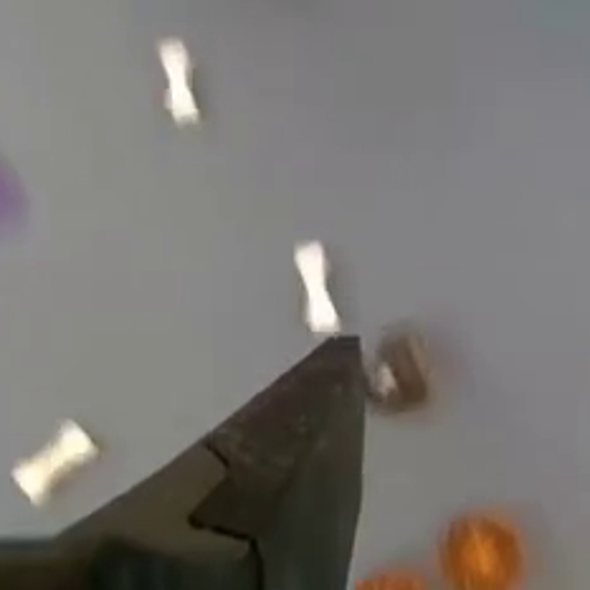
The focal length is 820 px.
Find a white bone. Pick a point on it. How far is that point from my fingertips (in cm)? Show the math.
Where the fingertips would meet: at (490, 381), depth ≈ 10.9 cm
White bone: at (69, 451), depth ≈ 24.9 cm
Ahead = object depth − fingertip depth = 24.9 − 10.9 = 14.0 cm
Right of the fingertips ≈ -11.4 cm
Down from the fingertips ≈ 4.6 cm
Straight-line distance = √(ahead² + right² + down²) = √(14.0² + (-11.4)² + 4.6²) = 18.6 cm
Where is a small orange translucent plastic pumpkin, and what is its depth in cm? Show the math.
Location: (479, 553)
Opposite edges: (441, 557), (520, 557)
Apparent size = 520 − 441 = 79 px
Real size ≈ 2.2 cm
Distance from the camera = focal length × real size / apparent size = 820 × 2.2 / 79 = 22.8 cm
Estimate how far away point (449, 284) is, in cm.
24.7
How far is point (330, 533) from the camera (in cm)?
8.2
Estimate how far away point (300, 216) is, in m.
0.259
